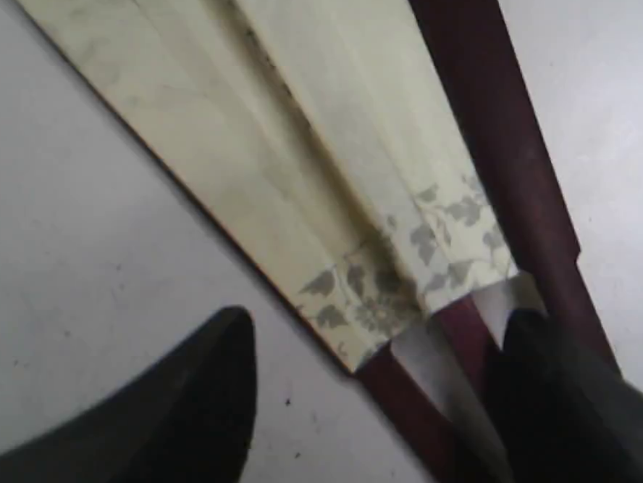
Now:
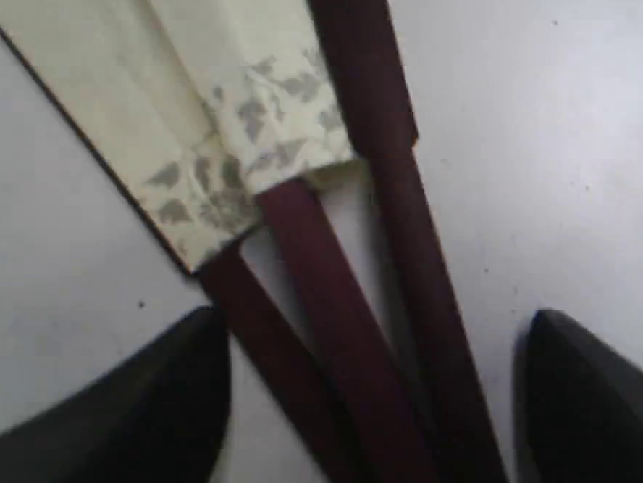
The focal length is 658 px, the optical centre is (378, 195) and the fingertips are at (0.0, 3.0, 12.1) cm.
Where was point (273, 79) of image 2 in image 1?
[438, 205]
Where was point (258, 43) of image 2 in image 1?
[421, 172]
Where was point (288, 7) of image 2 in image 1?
[444, 136]
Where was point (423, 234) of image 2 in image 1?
[593, 341]
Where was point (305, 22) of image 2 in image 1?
[460, 149]
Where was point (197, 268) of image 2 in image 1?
[357, 369]
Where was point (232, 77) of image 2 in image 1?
[403, 207]
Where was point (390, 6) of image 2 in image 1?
[539, 123]
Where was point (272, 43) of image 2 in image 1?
[434, 171]
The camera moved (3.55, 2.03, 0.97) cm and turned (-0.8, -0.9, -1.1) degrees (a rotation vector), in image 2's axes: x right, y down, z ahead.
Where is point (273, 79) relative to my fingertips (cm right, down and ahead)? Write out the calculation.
Same point in image 1: (438, 205)
Lens distortion: small
Corrected for the turn = (438, 205) rotated by (0.8, 0.9, 1.1) degrees = (448, 197)
Disparity in x = 448 - 273 = 175 px
Pixels from centre = 448 - 378 = 70 px
Depth = (focal length * move right - pixels from centre * move ahead) / disparity = (658 * 3.55 - 70 * 0.97) / 175 = (2335.9 - 67.9) / 175 = 2268 / 175 = 13.0 cm
Right of the camera = (x - centre x) * depth / focal length = (273 - 378) * 13.0 / 658 = -2.1 cm
Down from the camera = (y - centre y) * depth / focal length = (79 - 195) * 13.0 / 658 = -2.3 cm
Offset = (right, down, depth) - fingertips = (-2.1, -2.3, 13.0) - (0.0, 3.0, 12.1) = (-2.1, -5.3, 0.9) cm
Between the fingers? no
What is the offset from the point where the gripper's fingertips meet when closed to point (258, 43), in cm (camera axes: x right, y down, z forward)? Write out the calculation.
Same point in image 1: (421, 172)
Lens distortion: small
Corrected for the turn = (421, 172) rotated by (0.8, 0.9, 1.1) degrees = (432, 164)
Disparity in x = 432 - 258 = 174 px
Pixels from centre = 432 - 378 = 54 px
Depth = (focal length * move right - pixels from centre * move ahead) / disparity = (658 * 3.55 - 54 * 0.97) / 174 = (2335.9 - 52.38) / 174 = 2283.52 / 174 = 13.1 cm
Right of the camera = (x - centre x) * depth / focal length = (258 - 378) * 13.1 / 658 = -2.4 cm
Down from the camera = (y - centre y) * depth / focal length = (43 - 195) * 13.1 / 658 = -3.0 cm
Offset = (right, down, depth) - fingertips = (-2.4, -3.0, 13.1) - (0.0, 3.0, 12.1) = (-2.4, -6.0, 1.0) cm
Between the fingers? no
